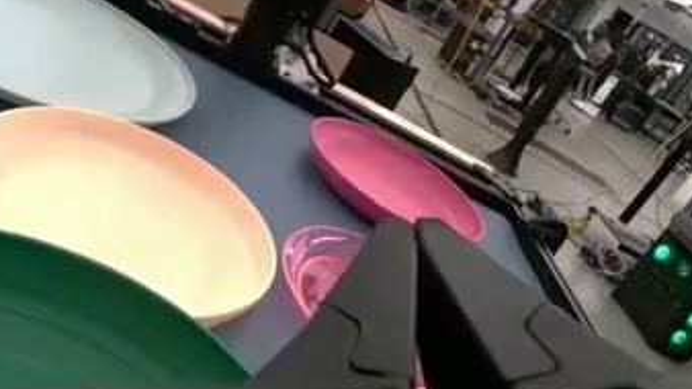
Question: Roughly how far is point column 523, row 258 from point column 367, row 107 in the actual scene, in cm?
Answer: 26.6 centimetres

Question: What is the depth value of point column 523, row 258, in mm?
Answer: 709 millimetres

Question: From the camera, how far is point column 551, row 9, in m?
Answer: 4.500 metres

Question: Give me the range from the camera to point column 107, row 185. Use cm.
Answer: 40.3 centimetres

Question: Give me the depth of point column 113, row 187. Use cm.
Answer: 40.5 centimetres

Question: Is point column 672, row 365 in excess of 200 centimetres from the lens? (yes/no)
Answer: yes

